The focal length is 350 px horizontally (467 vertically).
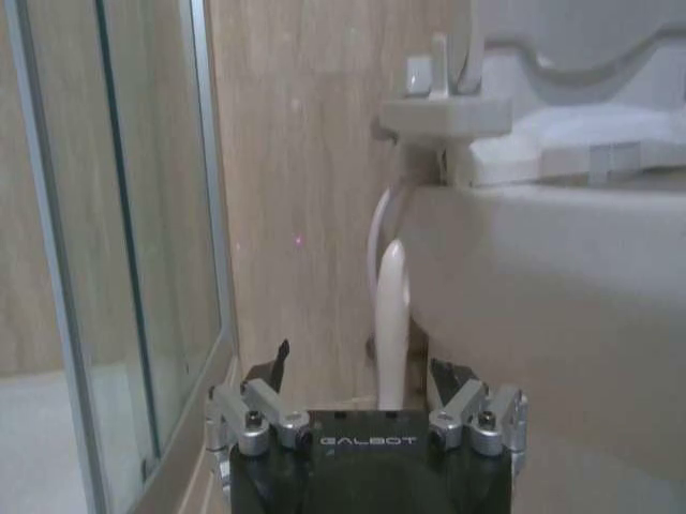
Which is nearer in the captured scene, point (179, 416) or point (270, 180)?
point (179, 416)

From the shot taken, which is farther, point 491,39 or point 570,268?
point 491,39

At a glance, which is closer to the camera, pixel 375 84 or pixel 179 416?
pixel 179 416

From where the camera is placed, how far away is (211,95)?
0.691 meters

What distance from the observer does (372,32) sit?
0.741m

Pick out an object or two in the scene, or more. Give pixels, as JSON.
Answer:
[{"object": "handle", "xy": [390, 322]}]

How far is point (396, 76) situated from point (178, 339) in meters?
0.586

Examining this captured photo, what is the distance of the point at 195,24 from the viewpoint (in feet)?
2.257

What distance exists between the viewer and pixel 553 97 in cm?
53.0

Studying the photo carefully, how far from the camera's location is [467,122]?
34.7 cm

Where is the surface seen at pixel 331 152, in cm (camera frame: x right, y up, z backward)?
(-2.8, 17.6, -73.5)

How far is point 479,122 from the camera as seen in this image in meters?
0.340

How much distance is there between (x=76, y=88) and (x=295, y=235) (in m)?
0.426

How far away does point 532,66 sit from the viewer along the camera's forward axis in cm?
50.8

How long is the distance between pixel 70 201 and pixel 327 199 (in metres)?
0.476

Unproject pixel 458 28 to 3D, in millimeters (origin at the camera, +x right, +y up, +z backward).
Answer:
(165, 257, -502)

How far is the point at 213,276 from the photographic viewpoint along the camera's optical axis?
0.705 metres

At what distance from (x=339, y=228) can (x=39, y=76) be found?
0.523 metres
